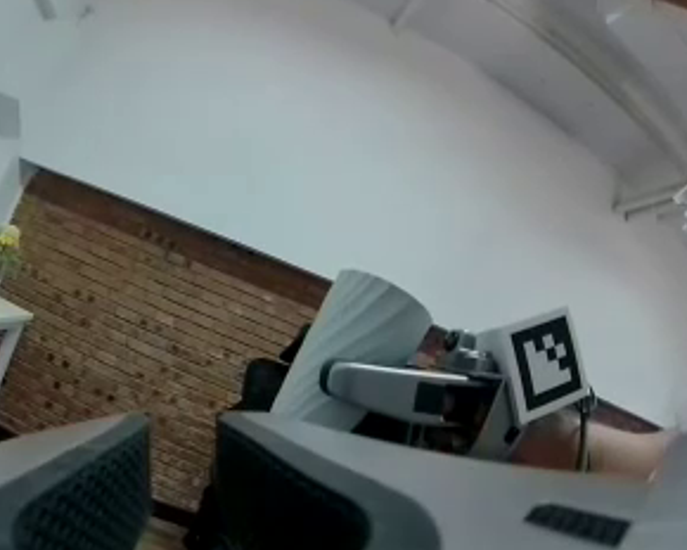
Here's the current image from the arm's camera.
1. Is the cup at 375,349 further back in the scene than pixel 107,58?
No
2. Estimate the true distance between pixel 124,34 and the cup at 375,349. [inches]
It comes to 79.9 inches.
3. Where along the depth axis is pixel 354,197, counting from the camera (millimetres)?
I'd say 1811 millimetres.
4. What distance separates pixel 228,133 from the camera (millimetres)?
About 1568 millimetres from the camera.
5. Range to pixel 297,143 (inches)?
Pixel 297,143 sits about 67.2 inches away.
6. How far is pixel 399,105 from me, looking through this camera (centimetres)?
Approximately 198.6 centimetres.
